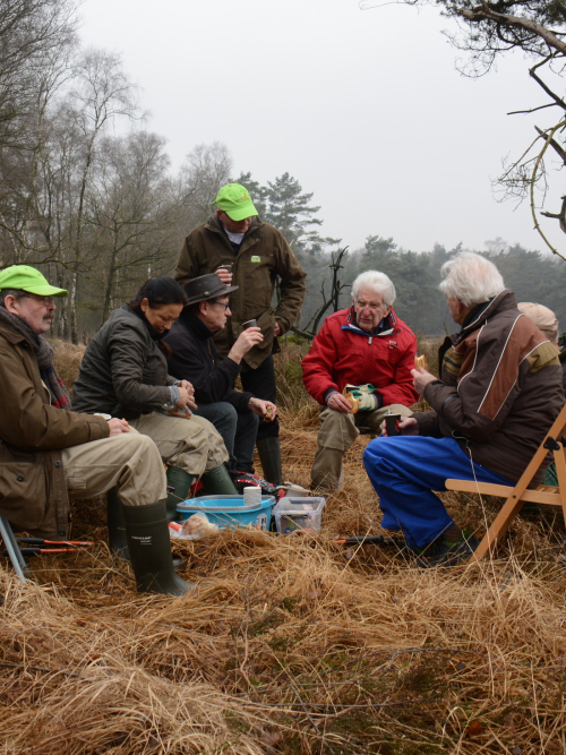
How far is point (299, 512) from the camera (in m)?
3.902
